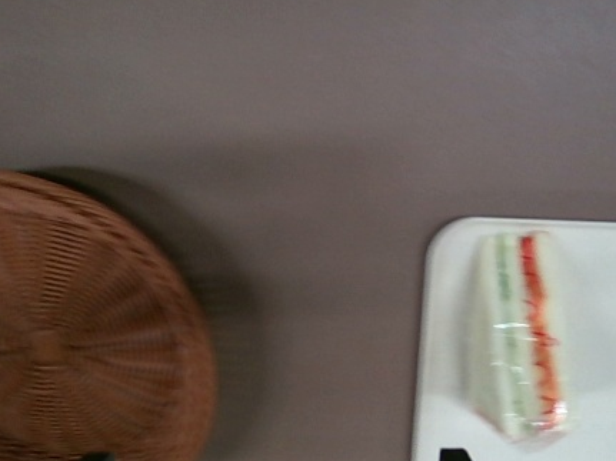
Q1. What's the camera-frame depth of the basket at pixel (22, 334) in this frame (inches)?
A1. 18.4 inches

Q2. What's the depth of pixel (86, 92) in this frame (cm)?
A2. 41.7 centimetres

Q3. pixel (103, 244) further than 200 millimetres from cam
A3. yes

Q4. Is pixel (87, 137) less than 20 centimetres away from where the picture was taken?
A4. no

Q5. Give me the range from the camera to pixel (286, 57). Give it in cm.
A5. 39.3 centimetres

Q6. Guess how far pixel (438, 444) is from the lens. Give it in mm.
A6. 448 millimetres

